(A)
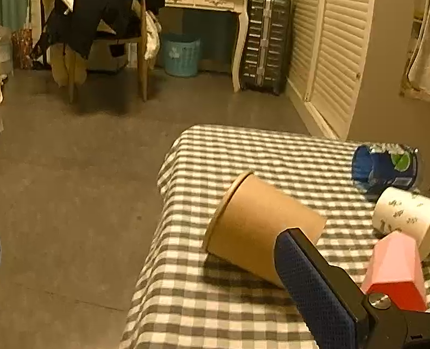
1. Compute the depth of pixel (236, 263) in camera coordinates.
0.279 meters, roughly.
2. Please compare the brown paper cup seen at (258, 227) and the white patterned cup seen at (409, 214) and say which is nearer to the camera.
The nearer one is the brown paper cup.
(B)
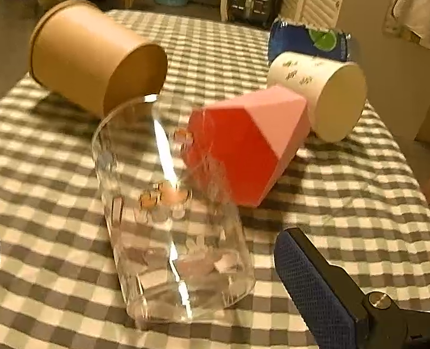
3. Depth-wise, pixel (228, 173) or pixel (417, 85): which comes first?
Going with pixel (228, 173).
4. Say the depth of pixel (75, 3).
About 0.225 meters.
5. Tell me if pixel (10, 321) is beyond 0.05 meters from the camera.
yes
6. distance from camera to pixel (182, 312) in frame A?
I'd say 0.254 meters.
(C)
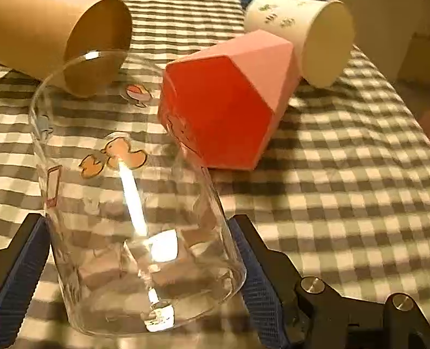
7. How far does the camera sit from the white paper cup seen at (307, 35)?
0.212 meters from the camera.
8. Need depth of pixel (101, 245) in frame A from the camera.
Estimated at 0.954 meters.
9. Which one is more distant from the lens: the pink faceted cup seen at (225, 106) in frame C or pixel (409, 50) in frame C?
My answer is pixel (409, 50) in frame C.
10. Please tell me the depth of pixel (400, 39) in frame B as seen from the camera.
Looks like 1.116 meters.
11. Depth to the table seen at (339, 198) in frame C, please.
The camera is 0.182 meters from the table seen at (339, 198) in frame C.
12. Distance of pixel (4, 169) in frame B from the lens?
I'd say 0.189 meters.
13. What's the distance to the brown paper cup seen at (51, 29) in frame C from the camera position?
About 0.162 meters.
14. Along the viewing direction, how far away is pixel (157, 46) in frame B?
Somewhere near 0.228 meters.
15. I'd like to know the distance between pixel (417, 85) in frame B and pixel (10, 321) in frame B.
approx 1.558 meters
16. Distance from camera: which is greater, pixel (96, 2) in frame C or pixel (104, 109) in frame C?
Pixel (96, 2) in frame C is further.
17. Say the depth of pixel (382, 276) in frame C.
Roughly 0.152 meters.
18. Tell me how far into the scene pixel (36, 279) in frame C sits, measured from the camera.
That's 0.091 meters.
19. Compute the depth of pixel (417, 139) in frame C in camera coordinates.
I'd say 0.231 meters.
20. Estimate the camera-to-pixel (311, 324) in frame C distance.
0.074 meters from the camera.
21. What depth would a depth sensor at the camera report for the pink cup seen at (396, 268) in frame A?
Approximately 0.243 meters.
